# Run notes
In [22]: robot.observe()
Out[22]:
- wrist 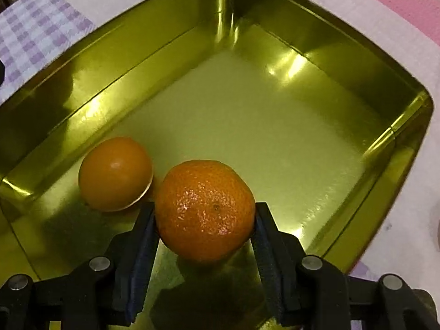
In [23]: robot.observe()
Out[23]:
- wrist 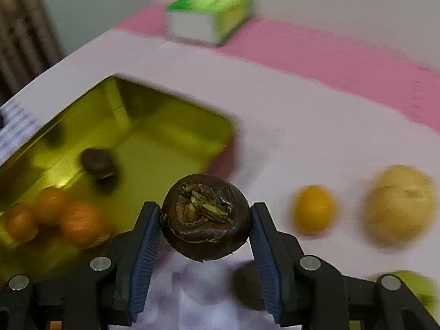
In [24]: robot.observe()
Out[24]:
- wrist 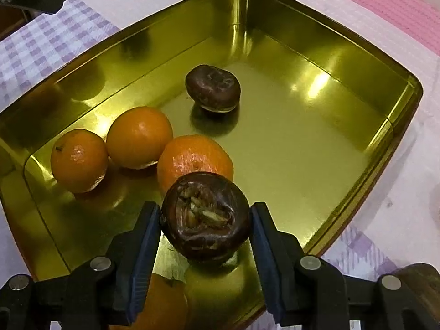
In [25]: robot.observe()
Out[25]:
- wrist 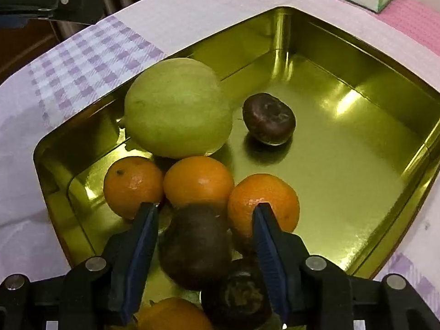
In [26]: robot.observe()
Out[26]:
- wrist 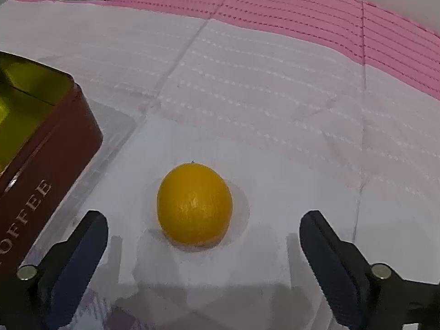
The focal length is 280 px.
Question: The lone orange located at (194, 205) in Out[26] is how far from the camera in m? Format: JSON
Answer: {"value_m": 0.119}

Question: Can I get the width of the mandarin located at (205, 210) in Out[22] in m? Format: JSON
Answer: {"value_m": 0.038}

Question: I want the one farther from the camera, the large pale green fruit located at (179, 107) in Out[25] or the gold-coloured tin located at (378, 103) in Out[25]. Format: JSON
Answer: {"value": "gold-coloured tin"}

